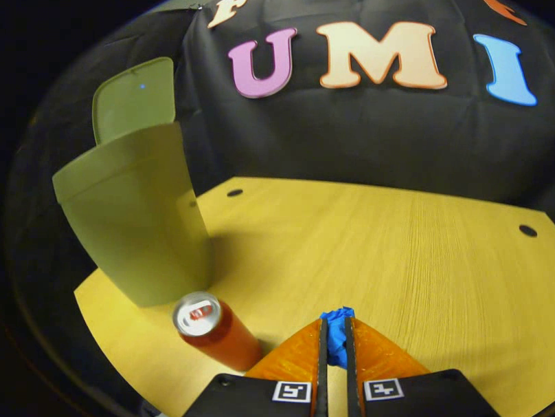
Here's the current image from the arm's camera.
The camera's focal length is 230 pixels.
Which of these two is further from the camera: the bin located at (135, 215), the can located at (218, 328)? the bin
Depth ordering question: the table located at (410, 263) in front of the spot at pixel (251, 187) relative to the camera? yes
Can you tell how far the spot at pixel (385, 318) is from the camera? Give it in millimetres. 203 millimetres
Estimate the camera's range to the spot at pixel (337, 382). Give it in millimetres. 142 millimetres
